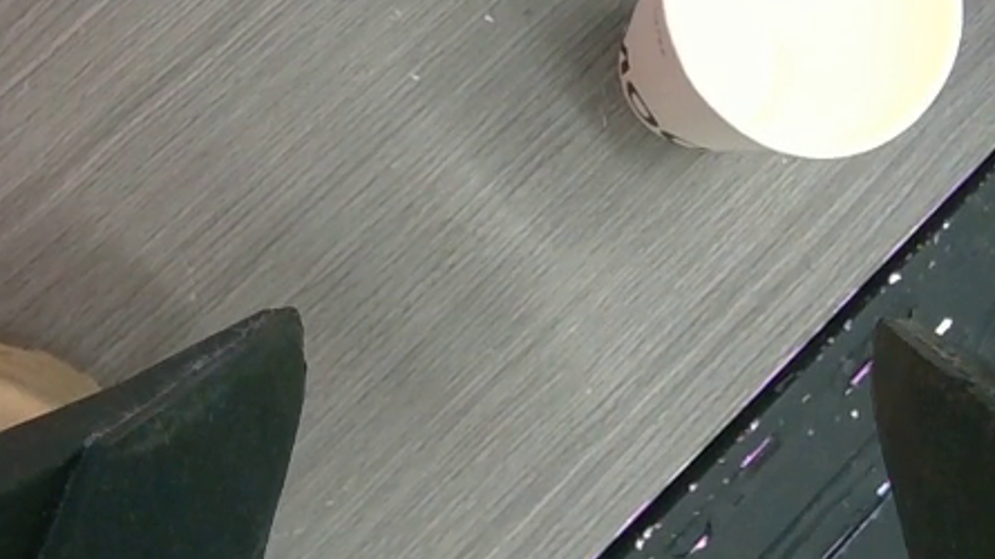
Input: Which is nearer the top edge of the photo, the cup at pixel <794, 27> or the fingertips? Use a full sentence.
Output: The cup at pixel <794, 27> is closer to the top edge than the fingertips.
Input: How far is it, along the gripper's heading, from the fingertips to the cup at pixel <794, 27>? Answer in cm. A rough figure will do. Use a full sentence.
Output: Ignoring sideways offset, the cup at pixel <794, 27> is ahead of the fingertips along the gripper's axis by 12 centimetres.
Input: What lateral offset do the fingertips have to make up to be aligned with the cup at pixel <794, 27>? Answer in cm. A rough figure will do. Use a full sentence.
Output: The lateral shift required before the jaws line up with the cup at pixel <794, 27> is 6 centimetres right.
